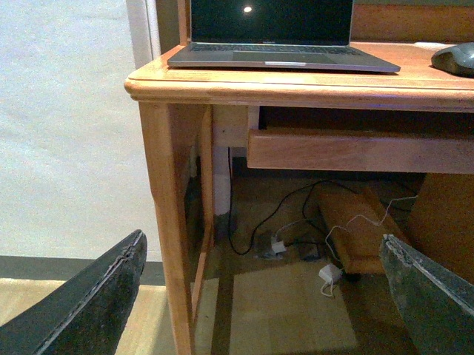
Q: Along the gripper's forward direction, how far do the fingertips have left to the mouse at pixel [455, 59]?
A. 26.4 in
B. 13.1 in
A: B
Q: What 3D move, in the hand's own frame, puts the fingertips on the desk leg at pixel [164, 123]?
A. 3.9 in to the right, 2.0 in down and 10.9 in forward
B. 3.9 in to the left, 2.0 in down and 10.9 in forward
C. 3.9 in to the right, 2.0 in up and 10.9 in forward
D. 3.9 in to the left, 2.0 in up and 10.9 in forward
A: B
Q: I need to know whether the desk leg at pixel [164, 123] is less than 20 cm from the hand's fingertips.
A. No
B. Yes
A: A
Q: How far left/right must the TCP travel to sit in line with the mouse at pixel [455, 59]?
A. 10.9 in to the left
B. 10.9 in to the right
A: B
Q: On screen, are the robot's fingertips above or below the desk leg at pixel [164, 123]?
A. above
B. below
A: B
